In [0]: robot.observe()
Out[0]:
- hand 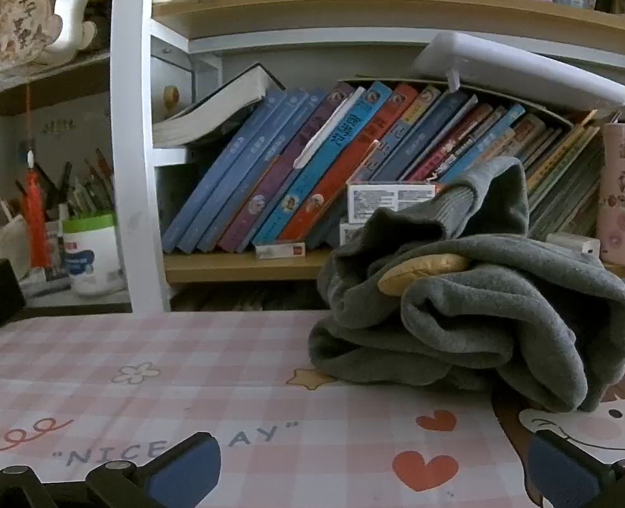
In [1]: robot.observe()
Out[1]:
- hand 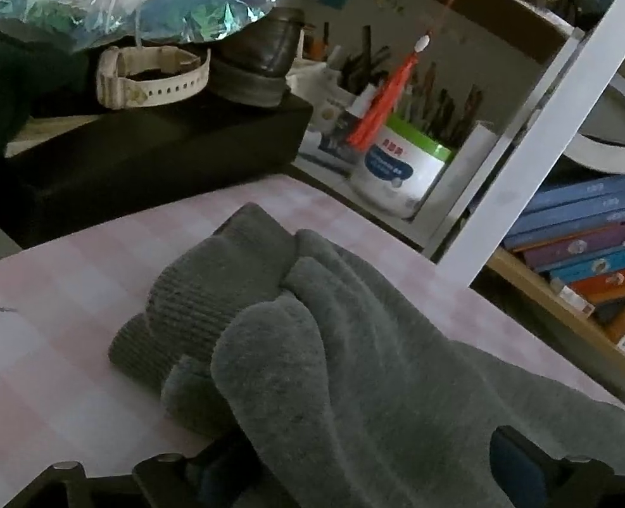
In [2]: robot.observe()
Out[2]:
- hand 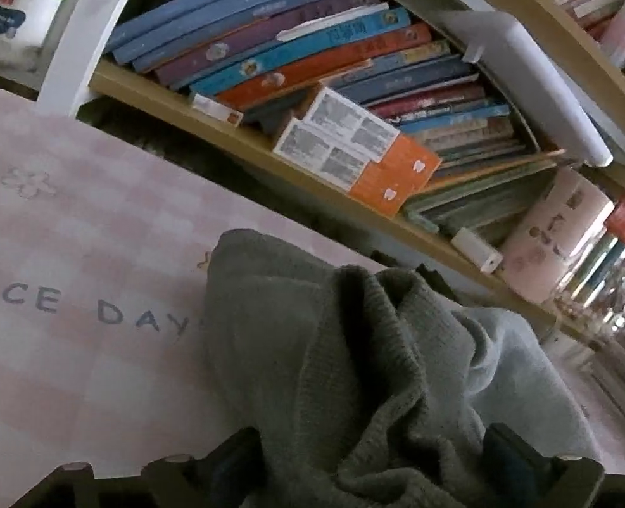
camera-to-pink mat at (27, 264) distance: 20.1 centimeters
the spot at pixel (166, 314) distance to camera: 23.0 centimeters
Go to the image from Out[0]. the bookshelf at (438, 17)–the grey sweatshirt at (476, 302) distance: 40.3 centimeters
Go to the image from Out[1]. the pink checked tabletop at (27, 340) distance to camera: 15.0 centimeters
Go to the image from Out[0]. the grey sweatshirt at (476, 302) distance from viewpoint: 21.2 centimeters
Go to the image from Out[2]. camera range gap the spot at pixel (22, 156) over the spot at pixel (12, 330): 11.6 centimeters
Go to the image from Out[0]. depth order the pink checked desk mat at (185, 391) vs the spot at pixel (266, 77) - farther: the spot at pixel (266, 77)
